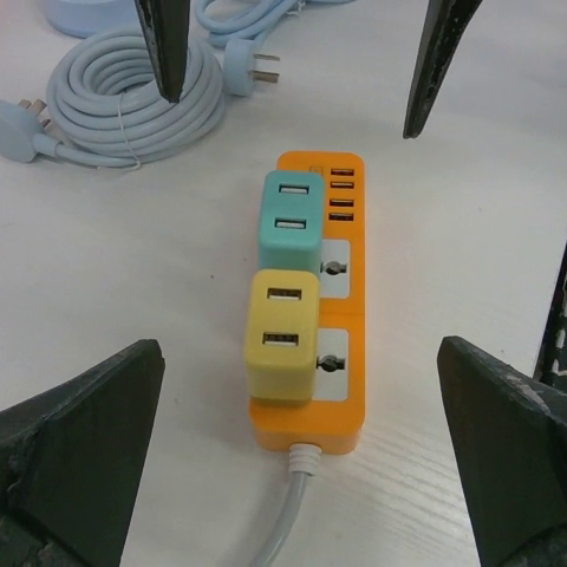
Query: Determine whether the teal plug @ column 289, row 235 is within 100 mm of the end-effector fingertips. Return a boolean.
Result: True
Query: I need to know which of the orange power strip @ column 321, row 422 and the yellow plug @ column 282, row 319 is closer to the gripper fingertips.
Result: The yellow plug is nearer.
